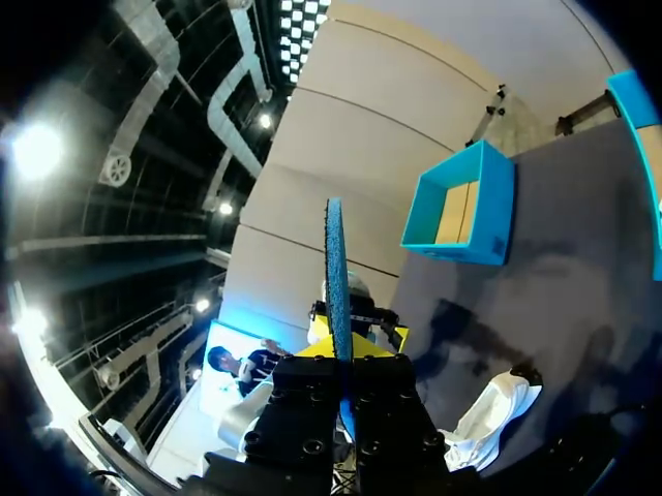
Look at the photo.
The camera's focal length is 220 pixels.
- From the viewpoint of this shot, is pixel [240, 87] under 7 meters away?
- yes
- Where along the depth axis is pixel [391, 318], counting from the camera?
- 0.32 meters
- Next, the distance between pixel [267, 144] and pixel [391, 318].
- 5.88 meters
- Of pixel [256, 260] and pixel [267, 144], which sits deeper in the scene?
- pixel [267, 144]
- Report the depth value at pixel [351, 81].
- 1.51 meters
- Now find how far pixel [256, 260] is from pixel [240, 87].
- 4.33 meters
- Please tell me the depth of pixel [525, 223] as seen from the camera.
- 0.39 meters
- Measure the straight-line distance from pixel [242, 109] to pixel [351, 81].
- 3.98 meters
